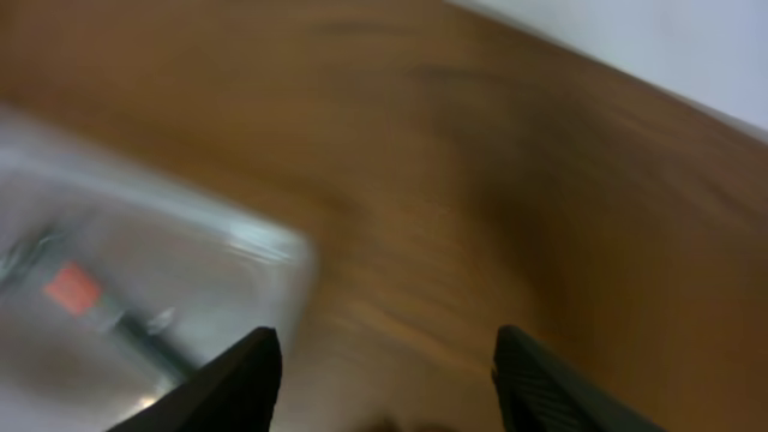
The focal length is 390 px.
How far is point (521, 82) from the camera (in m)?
0.399
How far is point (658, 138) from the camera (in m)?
0.401
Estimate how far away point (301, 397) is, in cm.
31.4
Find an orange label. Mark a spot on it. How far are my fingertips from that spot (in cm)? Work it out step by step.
Where the fingertips would meet: pixel (379, 357), depth ~ 9.5 cm
Orange label: pixel (73, 289), depth ~ 31.2 cm
Ahead = object depth - fingertip depth = 31.2 - 9.5 = 21.7 cm
Right of the fingertips ~ -24.8 cm
Down from the fingertips ~ 2.6 cm
Distance = sqrt(ahead**2 + right**2 + down**2) = sqrt(21.7**2 + (-24.8)**2 + 2.6**2) = 33.1 cm
